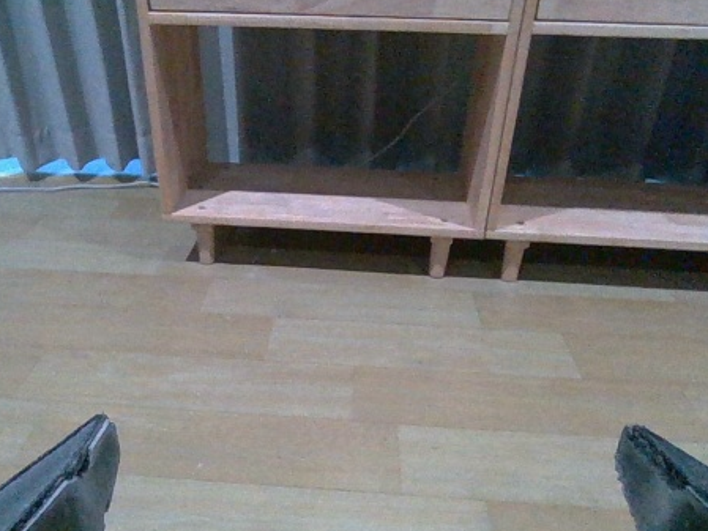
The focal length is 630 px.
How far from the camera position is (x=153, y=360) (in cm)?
95.6

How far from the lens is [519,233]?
3.960 ft

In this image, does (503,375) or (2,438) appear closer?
(2,438)

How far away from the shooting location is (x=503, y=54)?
3.448ft

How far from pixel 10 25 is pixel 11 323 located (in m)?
0.76

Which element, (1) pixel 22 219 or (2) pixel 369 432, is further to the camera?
(1) pixel 22 219

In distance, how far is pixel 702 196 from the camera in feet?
4.61

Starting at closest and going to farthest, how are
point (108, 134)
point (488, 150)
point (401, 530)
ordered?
point (401, 530) < point (488, 150) < point (108, 134)

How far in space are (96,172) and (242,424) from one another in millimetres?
1033

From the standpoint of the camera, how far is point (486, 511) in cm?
74.1

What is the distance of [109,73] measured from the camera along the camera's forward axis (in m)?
1.43

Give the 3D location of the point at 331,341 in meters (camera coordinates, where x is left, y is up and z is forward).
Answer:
(0.037, -0.124, 1.025)

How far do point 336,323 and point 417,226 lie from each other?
0.885 ft

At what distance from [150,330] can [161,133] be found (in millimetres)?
367

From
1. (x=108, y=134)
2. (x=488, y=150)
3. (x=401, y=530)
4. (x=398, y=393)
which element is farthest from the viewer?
(x=108, y=134)

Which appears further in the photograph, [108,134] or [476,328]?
[108,134]

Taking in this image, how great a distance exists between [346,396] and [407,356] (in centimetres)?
14.1

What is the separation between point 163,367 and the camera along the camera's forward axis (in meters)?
0.94

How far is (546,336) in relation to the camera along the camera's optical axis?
1.07 metres

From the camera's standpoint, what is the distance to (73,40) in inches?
54.56

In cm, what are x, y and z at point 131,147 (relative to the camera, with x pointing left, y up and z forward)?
(54.4, 28.9, 152.7)

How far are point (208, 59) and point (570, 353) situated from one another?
947 mm

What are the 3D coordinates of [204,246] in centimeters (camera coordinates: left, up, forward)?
(29.3, 3.6, 122.0)
